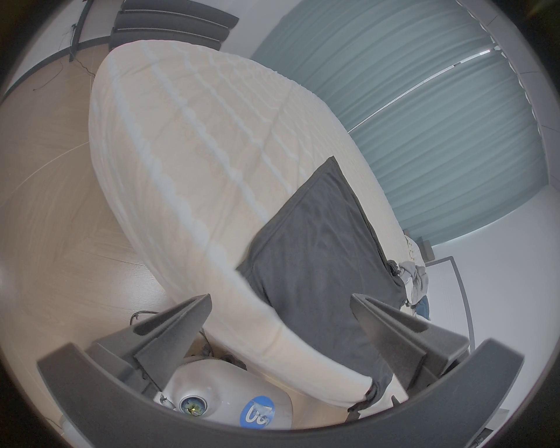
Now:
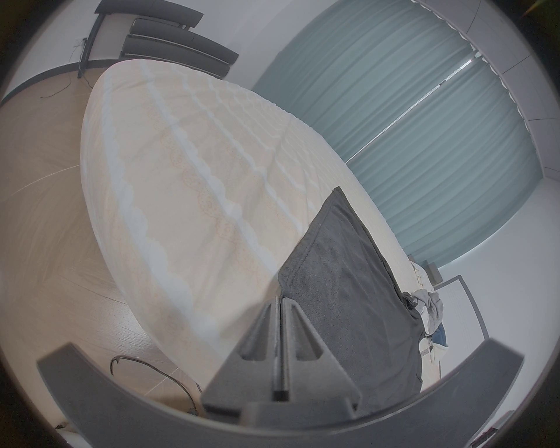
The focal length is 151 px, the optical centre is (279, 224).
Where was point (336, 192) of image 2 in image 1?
[329, 161]
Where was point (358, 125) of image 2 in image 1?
[364, 95]
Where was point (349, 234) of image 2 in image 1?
[336, 198]
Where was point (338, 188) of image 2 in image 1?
[332, 157]
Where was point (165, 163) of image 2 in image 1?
[182, 140]
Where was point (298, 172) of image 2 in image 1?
[293, 142]
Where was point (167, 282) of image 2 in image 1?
[191, 224]
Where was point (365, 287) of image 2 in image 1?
[345, 244]
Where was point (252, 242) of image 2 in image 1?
[250, 198]
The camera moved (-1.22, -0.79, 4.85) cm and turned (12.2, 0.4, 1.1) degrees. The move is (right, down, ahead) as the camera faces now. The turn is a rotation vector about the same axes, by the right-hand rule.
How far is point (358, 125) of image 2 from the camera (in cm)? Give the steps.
Match in image 1: (364, 95)
Lens distortion: too large to triangulate
Estimated depth ≈ 128.6 cm
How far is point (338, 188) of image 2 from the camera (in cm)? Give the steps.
Match in image 1: (332, 157)
Lens distortion: too large to triangulate
Estimated depth ≈ 39.8 cm
